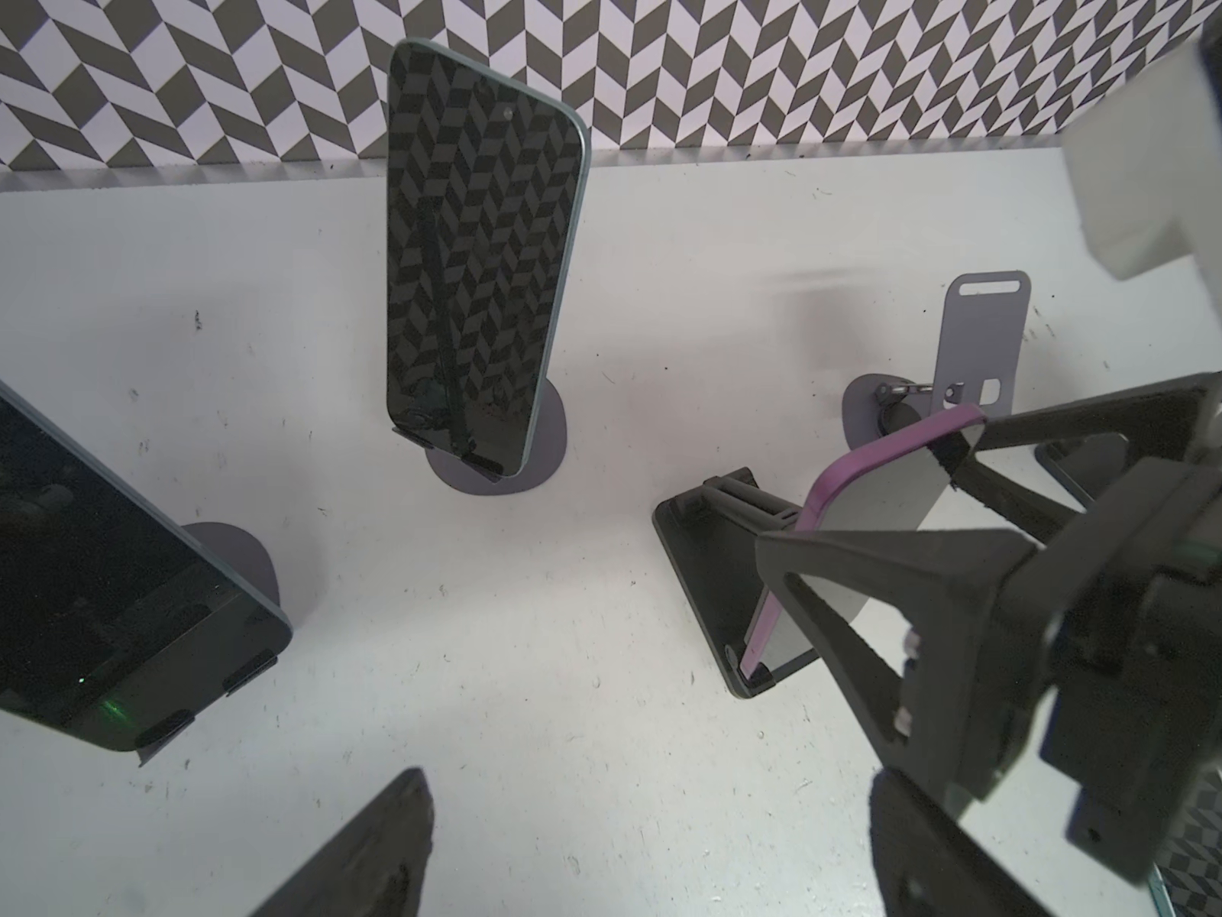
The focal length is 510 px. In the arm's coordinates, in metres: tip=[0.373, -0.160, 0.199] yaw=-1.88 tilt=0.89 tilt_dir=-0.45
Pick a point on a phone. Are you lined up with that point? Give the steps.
Phone: at (877, 509)
Spot straight below the gripper: (577, 764)
Offset right in the image ≈ 0.090 m
Offset up in the image ≈ 0.077 m
Image right, in the arm's axes = (cos(yaw), sin(yaw)) = (cos(-1.88), sin(-1.88)) = (-0.304, -0.953)
Image up, in the arm's axes = (-sin(yaw), cos(yaw)) = (0.953, -0.304)
Move = offset right × image right + offset up × image up = 0.090 × (-0.304, -0.953) + 0.077 × (0.953, -0.304) = (0.046, -0.109) m
Target = tip + move = (0.373, -0.160) + (0.046, -0.109) = (0.419, -0.269) m
Length of the move = √(0.046² + (-0.109)²) = 0.118 m
Lined up (within 0.02 m)? 0.118 ≥ 0.02, so no
